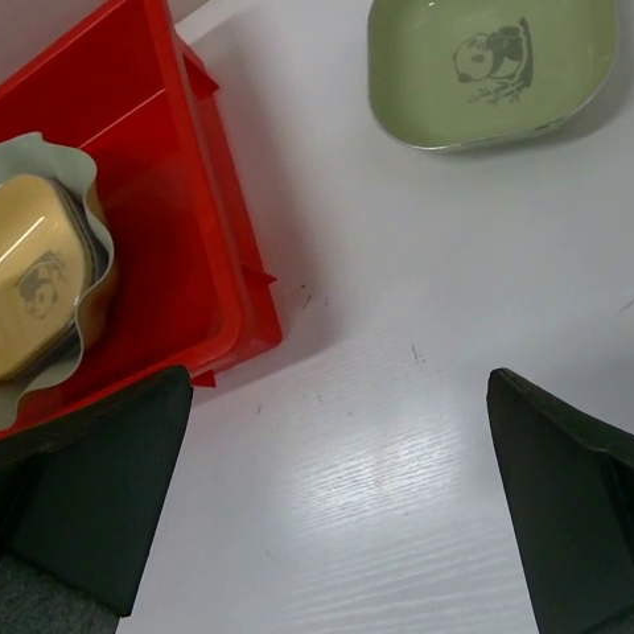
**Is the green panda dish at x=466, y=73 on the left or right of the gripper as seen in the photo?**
right

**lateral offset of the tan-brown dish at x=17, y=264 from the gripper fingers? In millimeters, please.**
284 millimeters to the left

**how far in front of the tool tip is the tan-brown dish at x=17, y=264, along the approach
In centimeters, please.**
~23.0 centimeters

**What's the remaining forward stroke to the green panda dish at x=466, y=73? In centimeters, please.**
~26.1 centimeters

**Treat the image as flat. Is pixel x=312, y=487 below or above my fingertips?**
below

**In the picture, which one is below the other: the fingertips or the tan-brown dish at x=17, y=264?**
the fingertips

